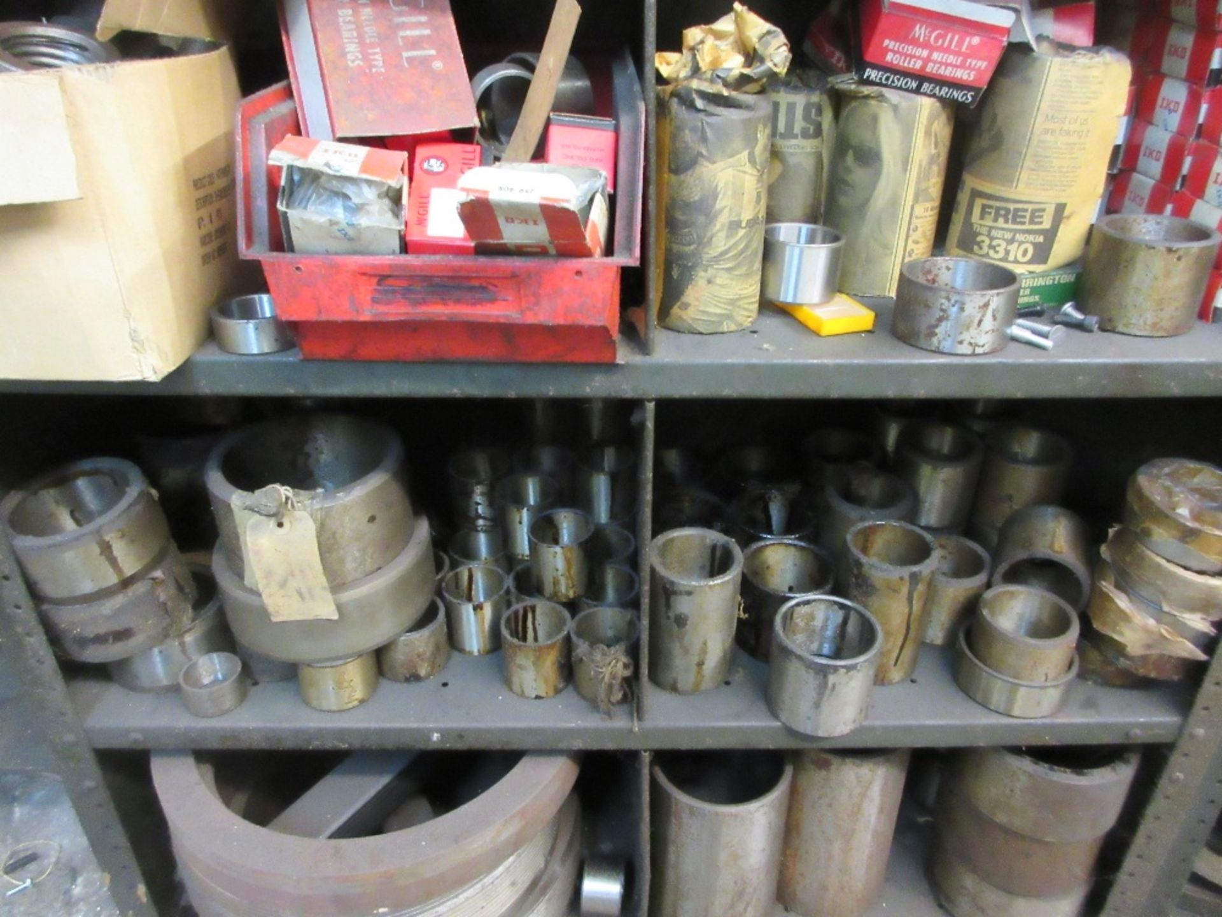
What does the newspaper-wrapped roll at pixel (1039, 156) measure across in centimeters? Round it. 11 centimeters
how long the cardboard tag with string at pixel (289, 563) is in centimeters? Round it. 11 centimeters
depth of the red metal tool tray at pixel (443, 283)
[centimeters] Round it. 80 centimeters
